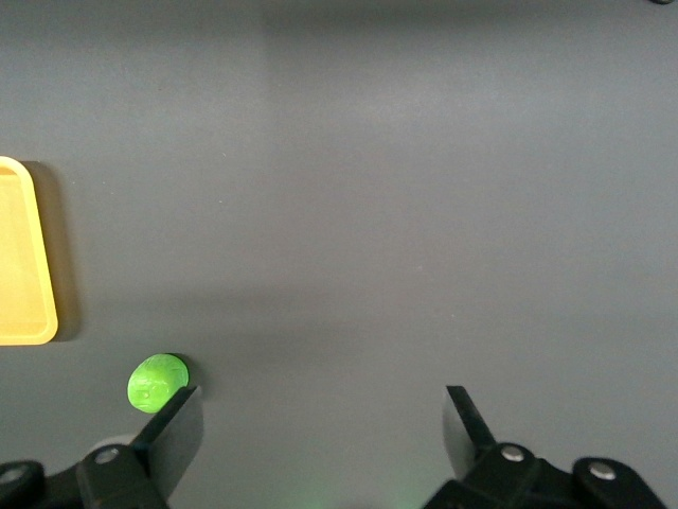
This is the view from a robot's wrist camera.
Find which of the apple at (157, 382) and the surface at (69, 445) lies farther from the camera. -> The surface at (69, 445)
Estimate the distance from the camera to the surface at (85, 285). No need to be exact. -> 60 centimeters
From the camera, how far is the surface at (166, 154)? No need to be exact. -> 56 centimeters
From this vantage point, how far off is the surface at (474, 161)? No need to be exact. -> 55 centimeters
Taking depth into account, what's the distance between the surface at (332, 208) and the apple at (157, 382)? No need to be exact. -> 34 centimeters
Give me the range from the camera to the surface at (313, 433). No need to be exact. -> 64 centimeters
Compute the depth of the surface at (356, 206) in camera coordinates. No need to be exact. -> 57 centimeters
